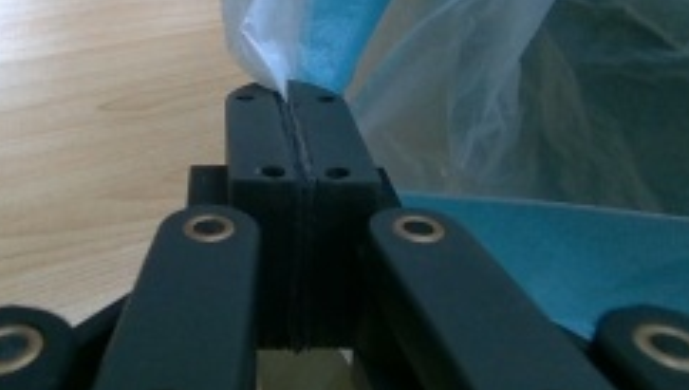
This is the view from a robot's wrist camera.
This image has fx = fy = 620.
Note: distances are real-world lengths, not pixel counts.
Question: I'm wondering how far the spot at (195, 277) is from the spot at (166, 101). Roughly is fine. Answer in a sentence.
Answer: The spot at (195, 277) lies at a distance from the spot at (166, 101) of about 273 millimetres.

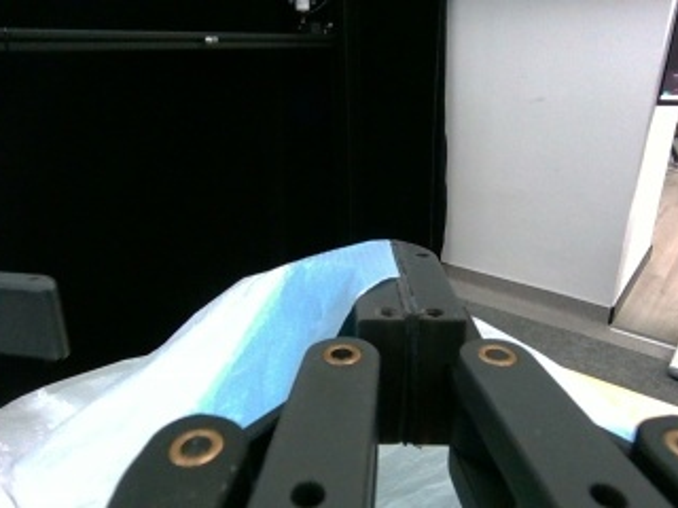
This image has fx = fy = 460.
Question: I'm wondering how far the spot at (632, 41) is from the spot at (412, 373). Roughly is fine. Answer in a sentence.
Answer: The spot at (632, 41) lies at a distance from the spot at (412, 373) of about 1777 millimetres.

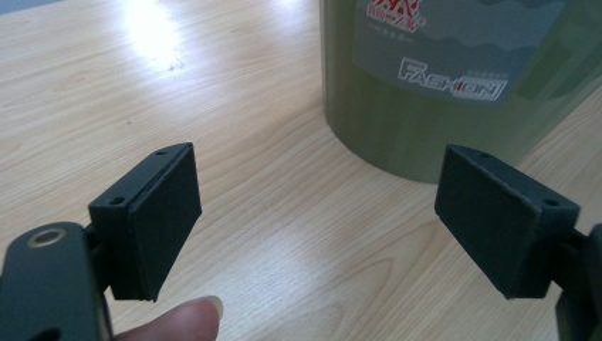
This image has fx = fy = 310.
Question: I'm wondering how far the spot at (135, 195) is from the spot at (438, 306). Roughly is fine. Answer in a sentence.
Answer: The spot at (135, 195) lies at a distance from the spot at (438, 306) of about 154 millimetres.

